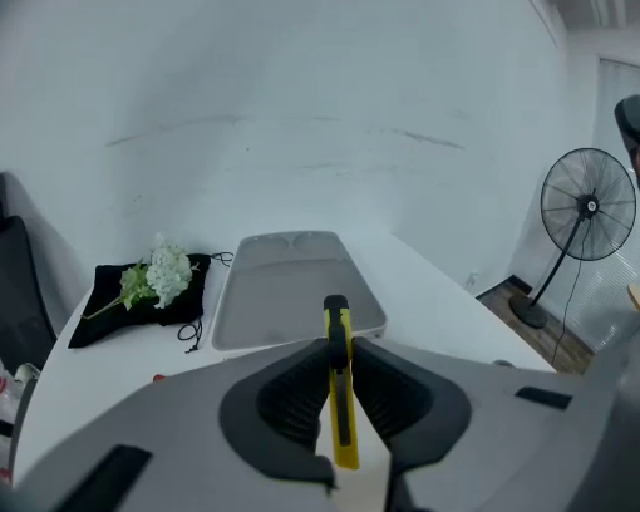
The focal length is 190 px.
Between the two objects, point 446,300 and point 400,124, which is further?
point 400,124

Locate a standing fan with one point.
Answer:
(589,211)

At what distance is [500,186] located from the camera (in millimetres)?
634

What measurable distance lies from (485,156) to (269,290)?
33.95 inches

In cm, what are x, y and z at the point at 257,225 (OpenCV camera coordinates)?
(-15.1, -7.4, 45.0)

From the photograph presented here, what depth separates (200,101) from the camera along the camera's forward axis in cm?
26.8

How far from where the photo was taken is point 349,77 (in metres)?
0.315

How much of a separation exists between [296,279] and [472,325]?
319 millimetres

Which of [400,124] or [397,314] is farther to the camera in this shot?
[400,124]

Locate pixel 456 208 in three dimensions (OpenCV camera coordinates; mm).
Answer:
(532, -183, 626)

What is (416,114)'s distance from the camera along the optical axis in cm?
39.5

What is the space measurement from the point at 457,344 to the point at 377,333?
0.538ft

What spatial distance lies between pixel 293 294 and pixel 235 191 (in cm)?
28.1

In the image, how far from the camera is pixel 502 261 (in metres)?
1.042

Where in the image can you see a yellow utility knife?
(339, 394)

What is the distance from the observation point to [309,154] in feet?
1.301

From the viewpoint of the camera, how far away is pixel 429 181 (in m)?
0.526

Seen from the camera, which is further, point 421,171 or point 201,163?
point 421,171

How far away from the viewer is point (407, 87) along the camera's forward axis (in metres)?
0.347
